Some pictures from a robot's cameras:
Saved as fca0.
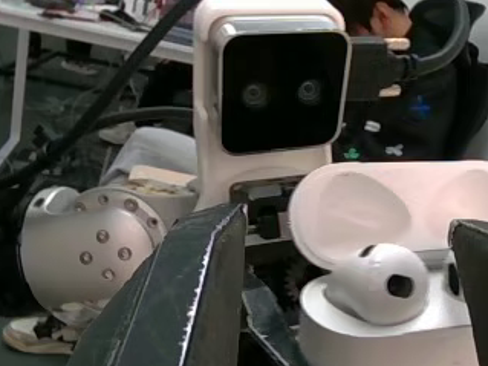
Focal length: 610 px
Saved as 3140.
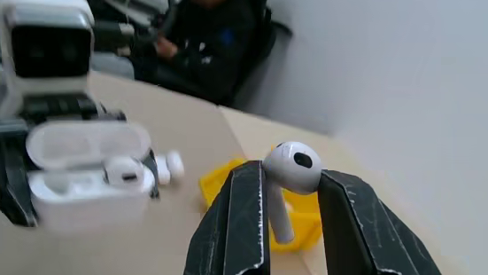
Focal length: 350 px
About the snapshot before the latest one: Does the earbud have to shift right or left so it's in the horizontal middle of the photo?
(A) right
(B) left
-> (B)
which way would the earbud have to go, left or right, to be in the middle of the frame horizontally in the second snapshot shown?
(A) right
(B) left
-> (A)
